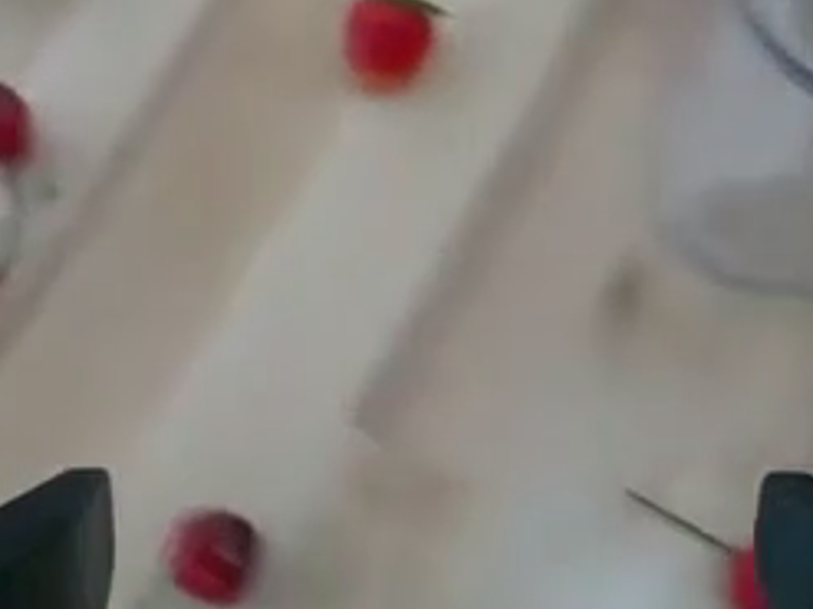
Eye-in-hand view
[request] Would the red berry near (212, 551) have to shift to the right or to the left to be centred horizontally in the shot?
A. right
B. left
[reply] A
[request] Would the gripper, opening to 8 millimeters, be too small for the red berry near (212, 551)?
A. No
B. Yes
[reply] B
